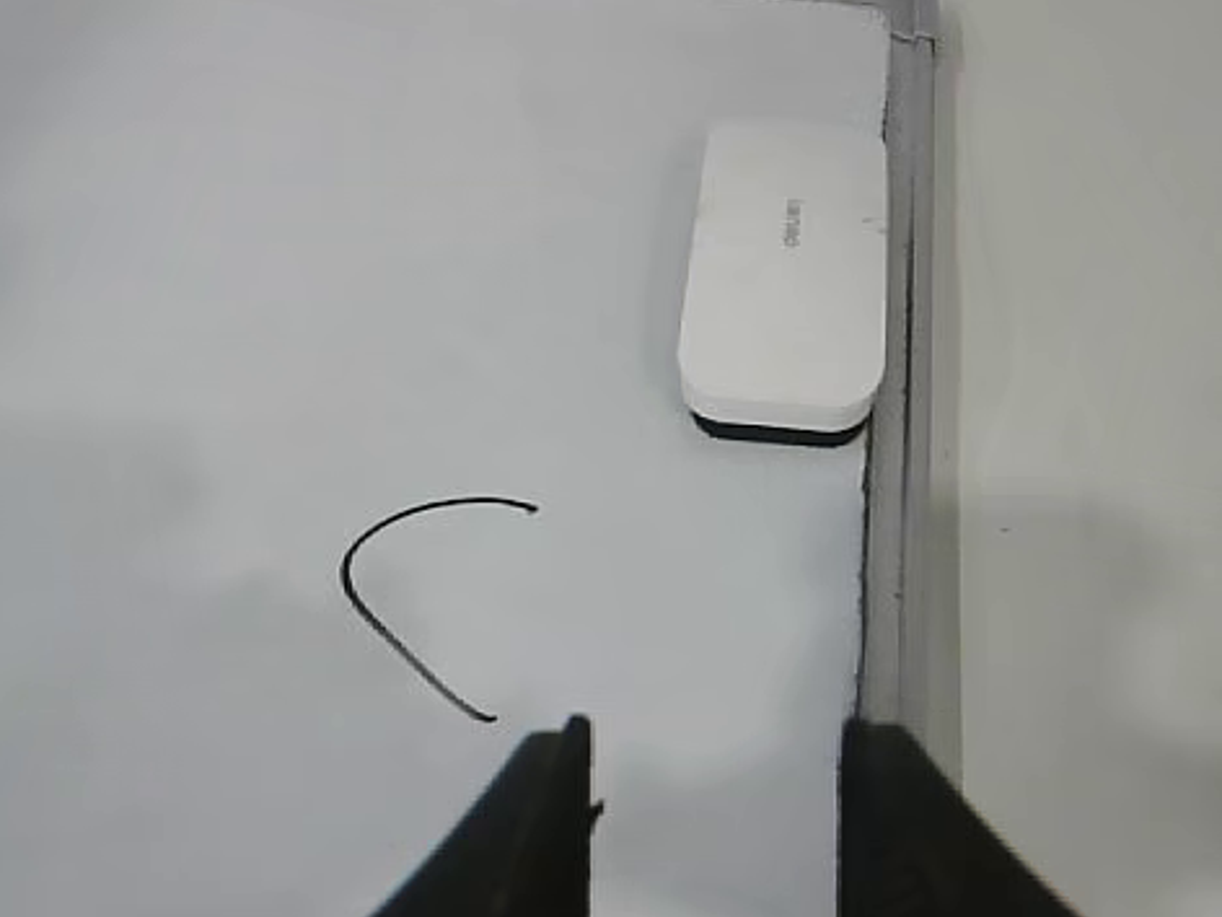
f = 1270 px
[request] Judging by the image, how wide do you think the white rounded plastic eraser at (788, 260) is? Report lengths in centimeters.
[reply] roughly 6 cm
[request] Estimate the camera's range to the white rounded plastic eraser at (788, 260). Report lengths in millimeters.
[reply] Its depth is about 395 mm.
